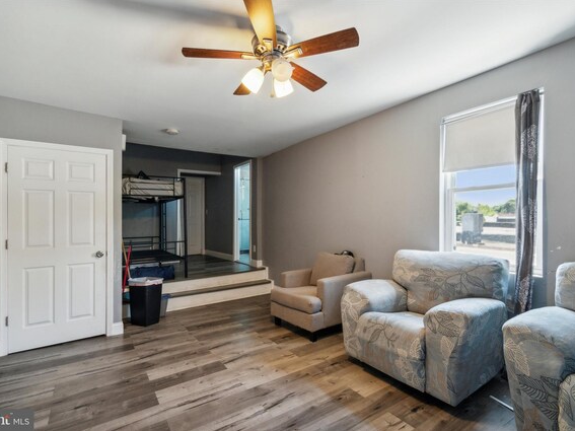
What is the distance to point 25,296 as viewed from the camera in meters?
2.78

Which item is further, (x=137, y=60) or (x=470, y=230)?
(x=470, y=230)

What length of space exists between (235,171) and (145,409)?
4843 mm

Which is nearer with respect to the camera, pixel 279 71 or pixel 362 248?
pixel 279 71

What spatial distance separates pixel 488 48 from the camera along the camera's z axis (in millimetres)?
2013

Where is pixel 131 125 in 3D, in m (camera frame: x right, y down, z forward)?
(-1.90, -1.10, 3.50)

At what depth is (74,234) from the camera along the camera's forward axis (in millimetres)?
3014

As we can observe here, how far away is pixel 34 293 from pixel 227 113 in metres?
2.64

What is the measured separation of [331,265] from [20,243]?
125 inches

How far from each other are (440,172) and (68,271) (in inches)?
151

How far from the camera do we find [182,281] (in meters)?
4.26

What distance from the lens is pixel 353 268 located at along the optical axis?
338 cm

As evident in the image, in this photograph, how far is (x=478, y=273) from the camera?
2.19 meters

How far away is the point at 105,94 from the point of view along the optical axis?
2.65m

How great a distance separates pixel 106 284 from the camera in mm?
3174

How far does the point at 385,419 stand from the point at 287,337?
142 cm

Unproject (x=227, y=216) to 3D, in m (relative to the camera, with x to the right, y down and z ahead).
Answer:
(-1.33, 0.02, 6.40)

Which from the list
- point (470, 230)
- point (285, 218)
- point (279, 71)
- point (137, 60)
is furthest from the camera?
point (285, 218)

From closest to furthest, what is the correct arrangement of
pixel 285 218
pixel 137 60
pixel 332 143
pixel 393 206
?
pixel 137 60
pixel 393 206
pixel 332 143
pixel 285 218

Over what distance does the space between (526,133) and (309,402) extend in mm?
2473

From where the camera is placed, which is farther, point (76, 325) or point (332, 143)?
point (332, 143)

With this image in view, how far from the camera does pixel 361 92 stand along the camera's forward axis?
2.68 meters

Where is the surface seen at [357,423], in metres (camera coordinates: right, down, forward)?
(0.43, 1.29, 1.78)
